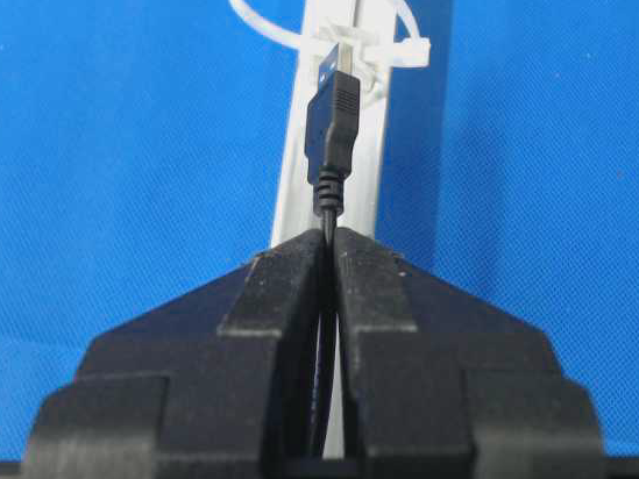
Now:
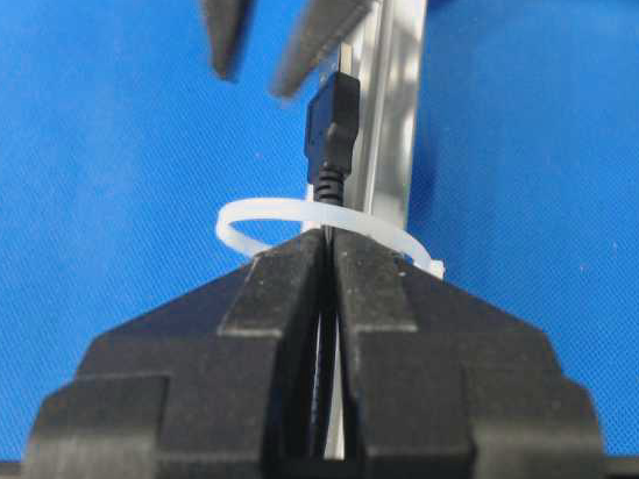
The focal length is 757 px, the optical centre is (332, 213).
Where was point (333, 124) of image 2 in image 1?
moved
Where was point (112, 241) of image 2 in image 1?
[133, 48]
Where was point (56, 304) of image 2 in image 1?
[85, 100]
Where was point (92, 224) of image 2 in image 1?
[115, 34]
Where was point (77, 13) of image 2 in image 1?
out of view
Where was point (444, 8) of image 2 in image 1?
out of view
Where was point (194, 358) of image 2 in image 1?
on the gripper
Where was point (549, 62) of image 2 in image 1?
out of view
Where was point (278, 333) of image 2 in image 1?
on the gripper
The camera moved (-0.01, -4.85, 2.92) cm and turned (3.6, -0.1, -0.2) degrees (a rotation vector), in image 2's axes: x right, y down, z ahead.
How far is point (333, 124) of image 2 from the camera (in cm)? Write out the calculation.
In image 1: it moved, so can't triangulate
Depth ≈ 15.7 cm
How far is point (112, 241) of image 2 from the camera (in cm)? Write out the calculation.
In image 1: (133, 48)
Lens distortion: small
Corrected for the turn = (133, 48) rotated by (-3.6, 0.1, 0.2) degrees = (137, 97)
Shift in y = 97 − 241 = -144 px
Pixels from centre = 97 − 213 = -116 px
Depth = (focal length × move down − pixels from centre × move ahead) ÷ shift = (757 × (-4.85) − (-116) × 2.92) ÷ (-144) = (-3671.45 − (-338.72)) ÷ (-144) = -3332.73 ÷ (-144) = 23.1 cm
